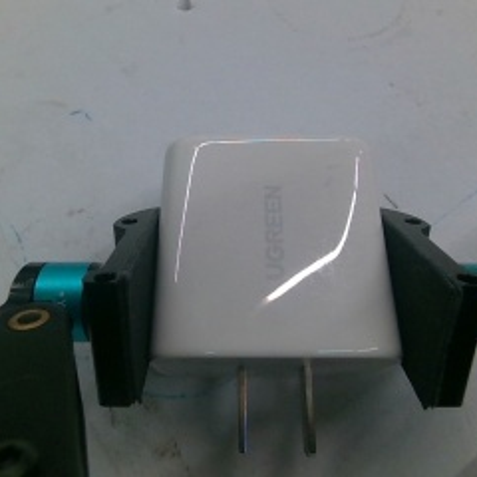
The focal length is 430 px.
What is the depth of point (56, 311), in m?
0.068
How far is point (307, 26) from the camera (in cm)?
14.8
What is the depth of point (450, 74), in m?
0.139
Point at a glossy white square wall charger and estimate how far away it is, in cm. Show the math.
Pixel: (273, 293)
Edges: (159, 256), (383, 250)
Size in pixels = sqrt((383 - 159)^2 + (256 - 250)^2) = 224 px
Actual size: about 4.4 cm
Distance from the camera = focal length * actual size / size in pixels = 430 * 4.4 / 224 = 8.4 cm
